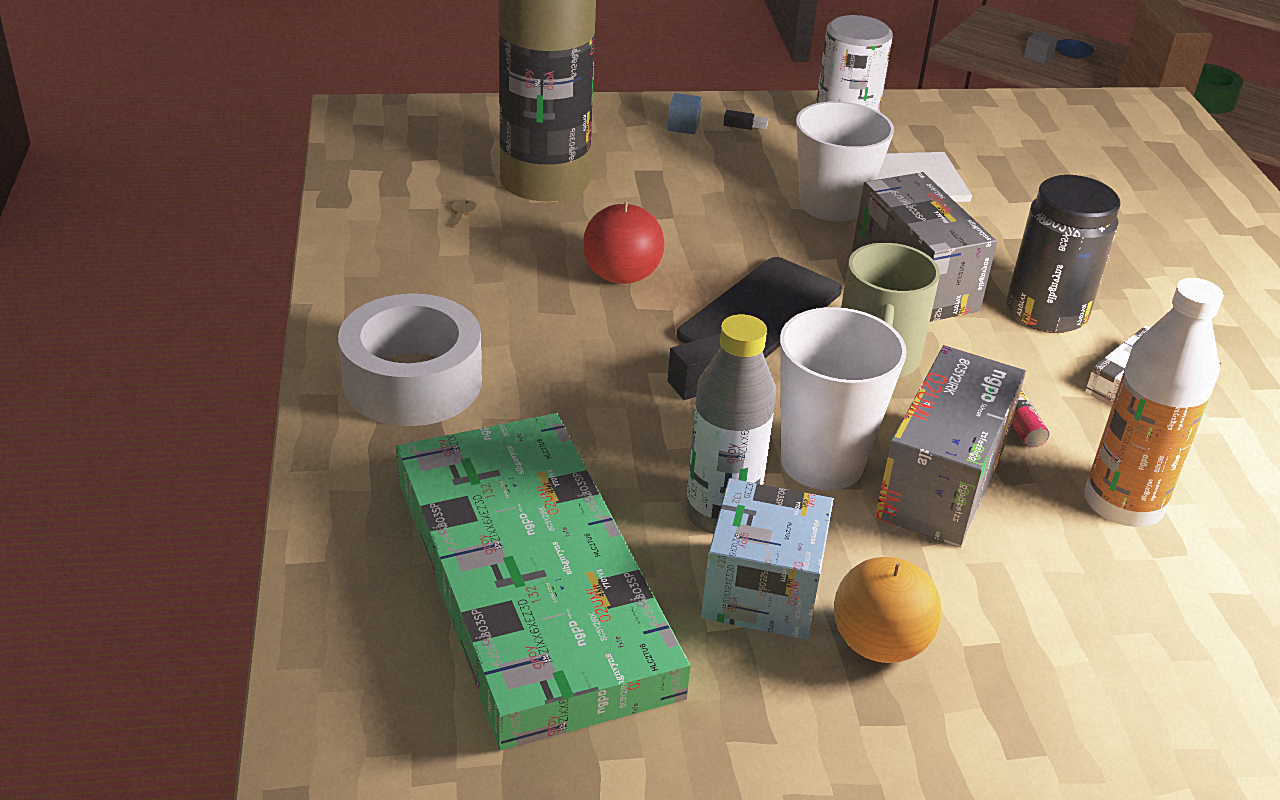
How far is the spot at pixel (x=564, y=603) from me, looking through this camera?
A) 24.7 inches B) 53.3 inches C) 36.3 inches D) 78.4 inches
C

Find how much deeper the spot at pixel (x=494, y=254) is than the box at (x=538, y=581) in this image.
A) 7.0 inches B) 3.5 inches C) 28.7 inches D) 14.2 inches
D

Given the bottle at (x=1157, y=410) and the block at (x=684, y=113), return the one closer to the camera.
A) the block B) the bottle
B

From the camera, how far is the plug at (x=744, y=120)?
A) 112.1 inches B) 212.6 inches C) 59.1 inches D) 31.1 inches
C

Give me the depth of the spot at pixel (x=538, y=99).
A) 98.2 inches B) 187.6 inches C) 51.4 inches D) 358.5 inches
C

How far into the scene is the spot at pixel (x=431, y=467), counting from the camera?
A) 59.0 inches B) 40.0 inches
B

